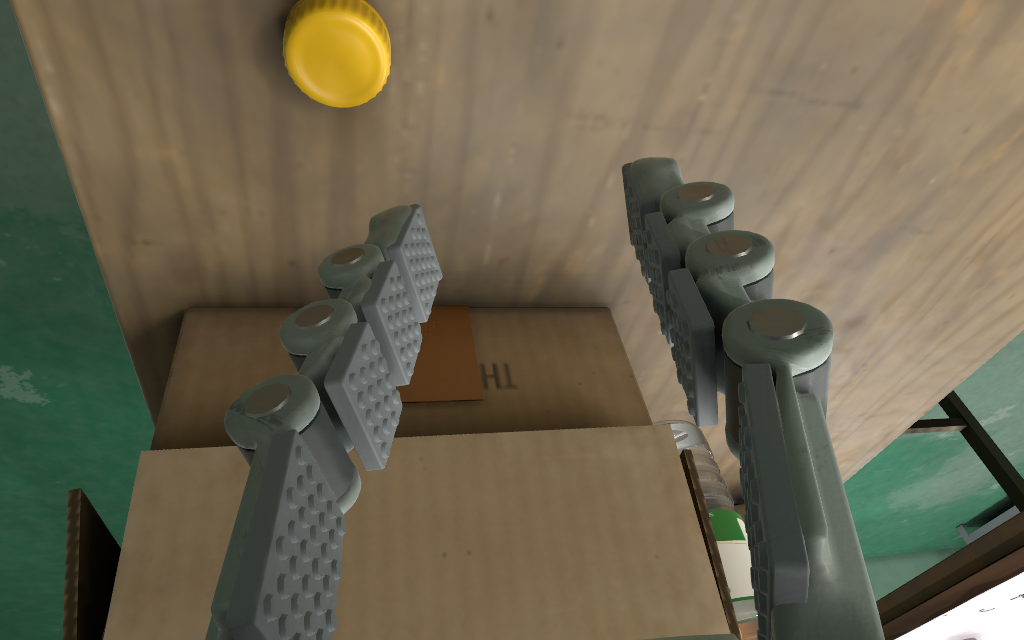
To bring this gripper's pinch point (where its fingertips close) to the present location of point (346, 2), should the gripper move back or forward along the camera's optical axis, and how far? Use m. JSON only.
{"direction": "forward", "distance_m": 0.029}

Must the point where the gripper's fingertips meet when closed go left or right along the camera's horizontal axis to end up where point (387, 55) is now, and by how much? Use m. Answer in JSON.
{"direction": "left", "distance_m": 0.041}

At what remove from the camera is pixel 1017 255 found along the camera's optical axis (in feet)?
1.08

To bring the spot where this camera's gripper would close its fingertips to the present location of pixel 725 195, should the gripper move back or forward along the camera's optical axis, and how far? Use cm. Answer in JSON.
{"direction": "back", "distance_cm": 2.2}

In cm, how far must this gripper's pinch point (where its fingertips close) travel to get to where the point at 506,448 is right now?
9.3

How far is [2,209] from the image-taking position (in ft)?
3.39

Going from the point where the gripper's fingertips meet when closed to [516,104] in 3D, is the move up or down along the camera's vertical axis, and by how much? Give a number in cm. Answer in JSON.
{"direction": "up", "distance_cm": 6.0}

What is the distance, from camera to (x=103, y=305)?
1.22m

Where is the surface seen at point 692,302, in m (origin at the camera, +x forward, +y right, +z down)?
(0.100, 0.029, -0.003)

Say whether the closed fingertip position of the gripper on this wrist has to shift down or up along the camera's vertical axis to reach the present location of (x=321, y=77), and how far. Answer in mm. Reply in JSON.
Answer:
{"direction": "up", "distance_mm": 57}

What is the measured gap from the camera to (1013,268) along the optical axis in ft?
1.10

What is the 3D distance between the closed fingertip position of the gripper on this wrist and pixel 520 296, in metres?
0.14

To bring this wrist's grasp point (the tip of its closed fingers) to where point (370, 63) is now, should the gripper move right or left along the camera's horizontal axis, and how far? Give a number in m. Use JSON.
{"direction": "left", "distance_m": 0.046}

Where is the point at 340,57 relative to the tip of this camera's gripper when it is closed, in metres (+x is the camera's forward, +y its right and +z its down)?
(0.035, -0.054, -0.062)

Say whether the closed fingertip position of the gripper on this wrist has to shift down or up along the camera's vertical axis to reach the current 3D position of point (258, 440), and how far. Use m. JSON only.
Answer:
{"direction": "down", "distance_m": 0.034}

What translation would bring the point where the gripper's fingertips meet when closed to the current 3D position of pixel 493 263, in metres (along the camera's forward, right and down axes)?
(0.123, -0.011, -0.009)

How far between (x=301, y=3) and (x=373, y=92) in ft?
0.10

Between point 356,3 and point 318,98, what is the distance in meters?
0.03

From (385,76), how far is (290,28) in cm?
2.9

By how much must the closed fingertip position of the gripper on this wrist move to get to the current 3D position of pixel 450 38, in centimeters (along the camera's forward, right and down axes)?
(4.9, -2.3, -7.4)
